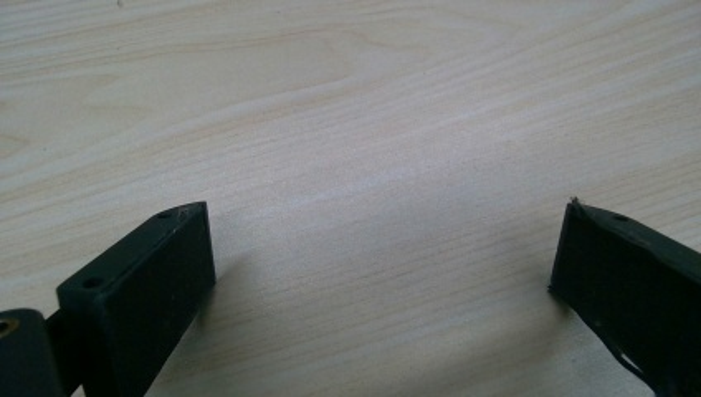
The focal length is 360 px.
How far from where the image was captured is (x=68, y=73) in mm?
137

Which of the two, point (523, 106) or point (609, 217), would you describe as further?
point (523, 106)

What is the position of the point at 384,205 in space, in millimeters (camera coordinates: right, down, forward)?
(10, 2, 108)

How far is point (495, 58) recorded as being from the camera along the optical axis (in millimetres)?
136

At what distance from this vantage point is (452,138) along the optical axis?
11.9 centimetres

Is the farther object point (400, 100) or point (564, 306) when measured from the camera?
point (400, 100)

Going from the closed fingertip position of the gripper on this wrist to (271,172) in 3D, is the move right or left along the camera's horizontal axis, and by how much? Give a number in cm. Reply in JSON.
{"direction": "left", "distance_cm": 3.5}

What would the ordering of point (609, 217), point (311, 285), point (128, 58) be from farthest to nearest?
point (128, 58), point (311, 285), point (609, 217)

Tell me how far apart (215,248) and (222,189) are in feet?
0.06

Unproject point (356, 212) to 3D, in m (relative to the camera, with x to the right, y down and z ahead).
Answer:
(0.002, 0.004, 0.108)

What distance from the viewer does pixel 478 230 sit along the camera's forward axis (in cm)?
10.4

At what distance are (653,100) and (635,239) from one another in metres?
0.09

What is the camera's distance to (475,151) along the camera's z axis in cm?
11.7

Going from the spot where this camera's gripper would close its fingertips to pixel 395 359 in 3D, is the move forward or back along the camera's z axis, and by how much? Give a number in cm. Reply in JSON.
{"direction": "back", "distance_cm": 2.5}

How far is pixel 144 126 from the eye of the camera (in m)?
0.12

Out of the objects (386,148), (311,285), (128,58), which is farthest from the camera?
(128,58)

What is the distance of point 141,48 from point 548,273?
0.17 m

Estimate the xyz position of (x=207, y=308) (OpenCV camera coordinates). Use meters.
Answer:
(-0.038, 0.029, 0.096)

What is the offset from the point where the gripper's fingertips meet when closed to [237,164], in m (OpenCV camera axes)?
(-0.046, -0.019, 0.003)

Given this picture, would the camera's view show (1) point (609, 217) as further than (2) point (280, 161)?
No

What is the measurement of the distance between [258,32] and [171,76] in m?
0.04

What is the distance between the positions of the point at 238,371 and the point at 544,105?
0.13m

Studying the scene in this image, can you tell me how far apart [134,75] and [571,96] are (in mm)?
162

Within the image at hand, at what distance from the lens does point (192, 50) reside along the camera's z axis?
142 mm

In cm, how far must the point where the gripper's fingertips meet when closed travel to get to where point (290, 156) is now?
3.6

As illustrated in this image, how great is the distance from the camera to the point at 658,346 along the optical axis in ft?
0.20

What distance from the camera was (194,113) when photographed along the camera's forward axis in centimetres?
12.7
